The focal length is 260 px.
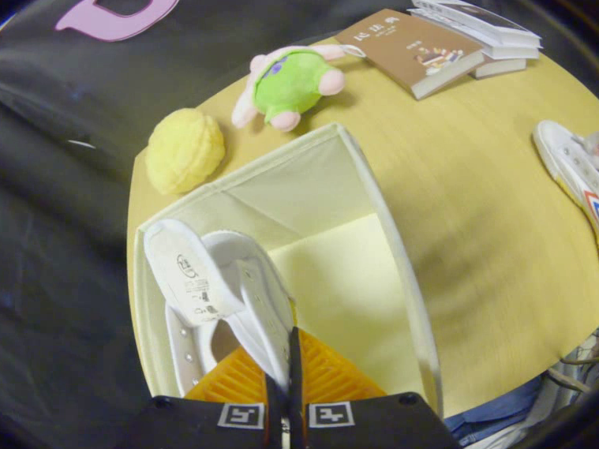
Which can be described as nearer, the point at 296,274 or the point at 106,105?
the point at 296,274

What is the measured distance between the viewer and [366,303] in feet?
0.795

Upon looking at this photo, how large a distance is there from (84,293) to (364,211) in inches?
27.32

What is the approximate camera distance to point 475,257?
225mm

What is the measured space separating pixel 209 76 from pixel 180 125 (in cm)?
37.9

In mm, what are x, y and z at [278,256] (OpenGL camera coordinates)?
(-24, -43, -300)

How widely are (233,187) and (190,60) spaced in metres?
0.654

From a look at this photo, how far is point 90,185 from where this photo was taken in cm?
60.3

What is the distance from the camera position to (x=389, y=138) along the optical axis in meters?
0.317

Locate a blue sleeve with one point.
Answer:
[497, 411]

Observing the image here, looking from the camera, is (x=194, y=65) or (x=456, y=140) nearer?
(x=456, y=140)

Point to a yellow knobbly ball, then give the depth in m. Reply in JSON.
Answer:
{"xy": [184, 151], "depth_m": 0.376}

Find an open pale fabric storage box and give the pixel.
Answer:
(391, 233)

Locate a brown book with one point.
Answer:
(418,50)

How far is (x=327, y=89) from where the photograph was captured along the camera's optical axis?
30.7cm

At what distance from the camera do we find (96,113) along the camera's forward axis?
53.7 cm

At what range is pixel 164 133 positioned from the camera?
0.388 m

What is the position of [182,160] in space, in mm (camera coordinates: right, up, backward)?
(-188, 121, -380)

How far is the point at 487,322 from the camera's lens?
0.194m

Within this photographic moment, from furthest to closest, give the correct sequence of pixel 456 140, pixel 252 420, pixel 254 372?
pixel 456 140 → pixel 254 372 → pixel 252 420

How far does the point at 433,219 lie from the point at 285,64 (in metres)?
0.307

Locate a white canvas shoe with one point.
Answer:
(217,281)
